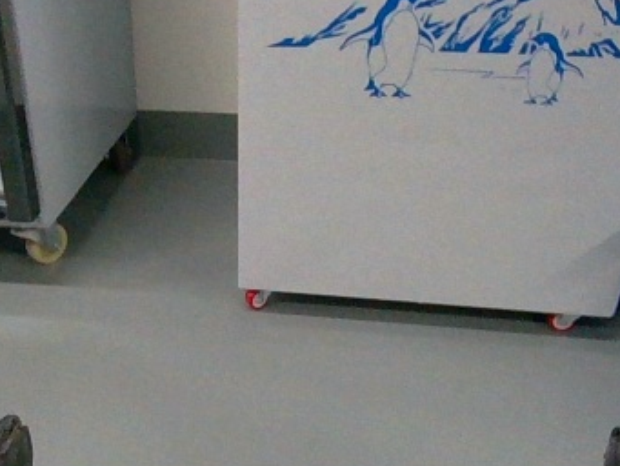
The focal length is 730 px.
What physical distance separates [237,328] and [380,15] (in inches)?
16.94

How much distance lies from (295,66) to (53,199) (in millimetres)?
376

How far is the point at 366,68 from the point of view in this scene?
0.814 meters

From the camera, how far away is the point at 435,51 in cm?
80.3

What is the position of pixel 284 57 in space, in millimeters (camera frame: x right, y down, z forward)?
(-29, -191, 815)

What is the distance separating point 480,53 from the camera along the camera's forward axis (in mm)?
801

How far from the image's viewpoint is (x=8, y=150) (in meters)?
0.883

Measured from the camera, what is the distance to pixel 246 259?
0.935m

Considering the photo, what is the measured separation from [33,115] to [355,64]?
1.296 ft

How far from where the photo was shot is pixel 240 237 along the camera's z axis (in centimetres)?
92.2

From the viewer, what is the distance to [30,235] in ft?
3.230

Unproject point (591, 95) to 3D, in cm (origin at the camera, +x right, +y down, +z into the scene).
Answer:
(30.0, -14.5, 81.5)

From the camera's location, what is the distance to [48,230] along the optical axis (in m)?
1.014

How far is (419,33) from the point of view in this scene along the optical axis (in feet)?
2.608

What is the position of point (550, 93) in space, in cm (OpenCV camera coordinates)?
(25.7, -14.8, 81.6)
